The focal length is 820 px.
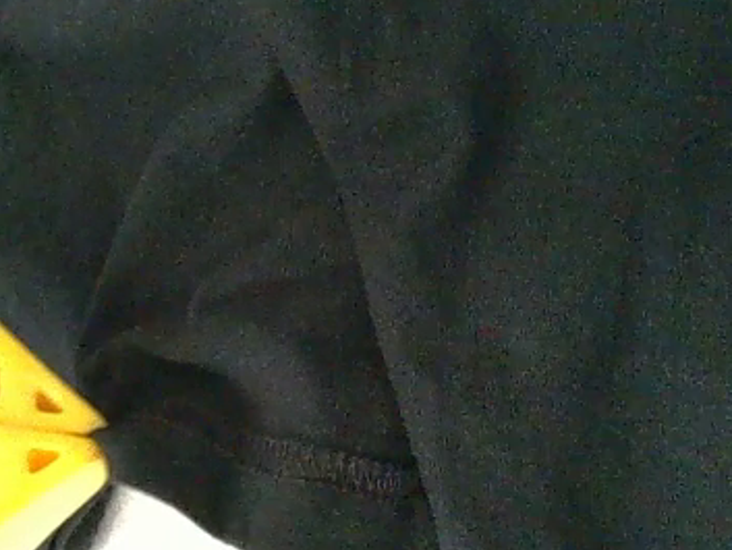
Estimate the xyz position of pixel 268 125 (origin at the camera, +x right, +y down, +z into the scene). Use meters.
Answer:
(-0.020, -0.029, 0.163)

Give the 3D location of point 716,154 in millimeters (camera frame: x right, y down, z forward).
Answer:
(51, -17, 131)

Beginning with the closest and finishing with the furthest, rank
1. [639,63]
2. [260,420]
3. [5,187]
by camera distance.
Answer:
[639,63] < [260,420] < [5,187]

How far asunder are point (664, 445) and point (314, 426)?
0.205 ft

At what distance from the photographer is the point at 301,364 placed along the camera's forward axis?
0.526 ft

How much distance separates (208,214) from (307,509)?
6.4 centimetres

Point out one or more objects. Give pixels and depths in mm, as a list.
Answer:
- hem [324, 465]: 159 mm

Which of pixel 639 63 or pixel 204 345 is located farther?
pixel 204 345

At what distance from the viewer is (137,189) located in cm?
17.3

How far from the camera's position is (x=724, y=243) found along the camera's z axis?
0.132 meters

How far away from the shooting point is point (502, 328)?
0.469ft

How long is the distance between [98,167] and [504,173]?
0.101 meters

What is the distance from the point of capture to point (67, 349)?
0.203 m

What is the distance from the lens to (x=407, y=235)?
0.478 ft

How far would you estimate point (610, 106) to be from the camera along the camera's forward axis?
0.137 m

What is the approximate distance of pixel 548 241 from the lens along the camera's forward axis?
0.140 metres

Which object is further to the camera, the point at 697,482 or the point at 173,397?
the point at 173,397

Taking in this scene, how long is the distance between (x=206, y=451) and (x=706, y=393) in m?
0.095
